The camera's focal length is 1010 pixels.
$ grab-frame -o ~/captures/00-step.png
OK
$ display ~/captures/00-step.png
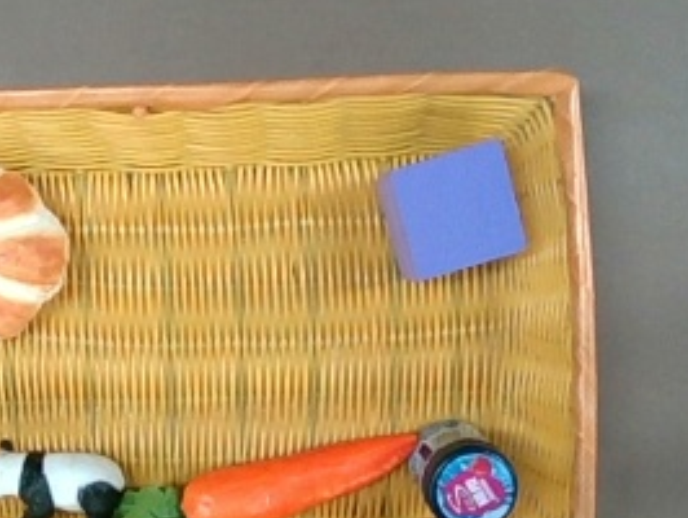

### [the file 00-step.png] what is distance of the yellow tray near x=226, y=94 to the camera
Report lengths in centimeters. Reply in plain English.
The depth is 54.5 cm.

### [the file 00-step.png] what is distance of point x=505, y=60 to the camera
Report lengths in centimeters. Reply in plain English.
Point x=505, y=60 sits about 62.0 cm away.

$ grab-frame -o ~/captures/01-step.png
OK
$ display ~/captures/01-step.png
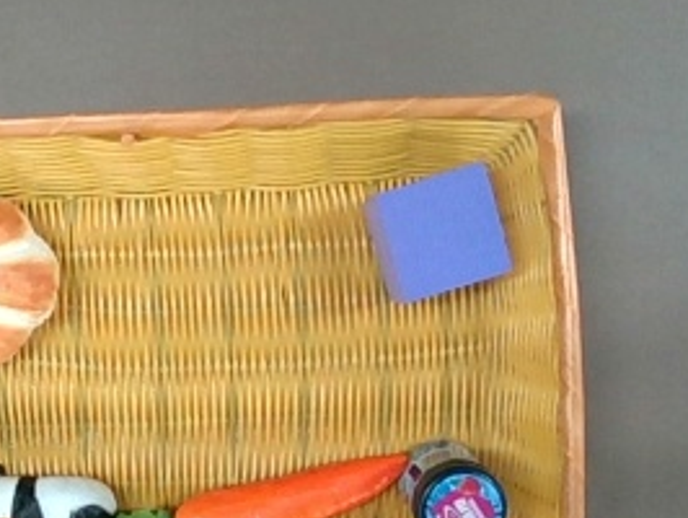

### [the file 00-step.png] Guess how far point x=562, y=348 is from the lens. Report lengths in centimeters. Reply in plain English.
I'd say 56.7 cm.

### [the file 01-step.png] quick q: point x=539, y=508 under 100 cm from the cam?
yes

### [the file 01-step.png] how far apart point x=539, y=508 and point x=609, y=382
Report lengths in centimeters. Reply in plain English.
Straight line: 9.6 cm.

